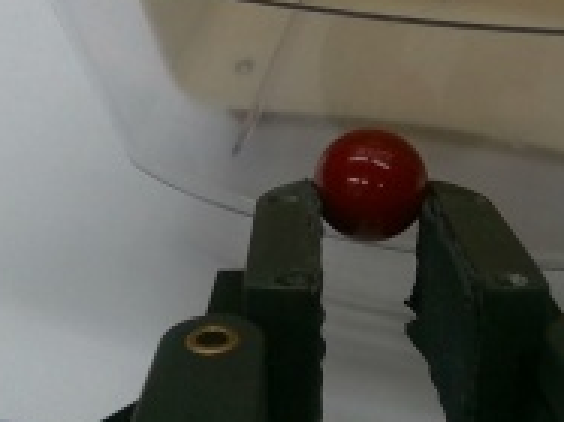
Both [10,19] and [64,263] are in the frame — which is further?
[10,19]

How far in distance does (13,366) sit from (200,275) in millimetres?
47

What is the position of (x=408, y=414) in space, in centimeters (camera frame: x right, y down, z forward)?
(2.6, 4.2, 13.6)

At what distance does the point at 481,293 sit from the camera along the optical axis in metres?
0.073

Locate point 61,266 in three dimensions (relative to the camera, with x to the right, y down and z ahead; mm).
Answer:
(-55, 14, 168)

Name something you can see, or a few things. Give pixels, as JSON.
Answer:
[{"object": "clear drawer", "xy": [131, 61]}]

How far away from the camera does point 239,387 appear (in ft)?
0.211

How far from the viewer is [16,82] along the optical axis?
210mm

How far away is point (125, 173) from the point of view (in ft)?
0.600

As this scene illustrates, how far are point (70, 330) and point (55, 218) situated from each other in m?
0.034

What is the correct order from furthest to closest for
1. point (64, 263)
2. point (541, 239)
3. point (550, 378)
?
point (64, 263)
point (541, 239)
point (550, 378)

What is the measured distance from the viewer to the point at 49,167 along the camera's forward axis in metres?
0.188

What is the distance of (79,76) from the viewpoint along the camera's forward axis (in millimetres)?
208

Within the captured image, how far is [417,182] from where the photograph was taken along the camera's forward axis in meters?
0.101

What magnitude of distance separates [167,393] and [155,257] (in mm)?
105

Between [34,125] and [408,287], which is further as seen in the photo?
[34,125]

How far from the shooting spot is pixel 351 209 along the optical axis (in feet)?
0.326

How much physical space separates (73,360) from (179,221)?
0.042 m
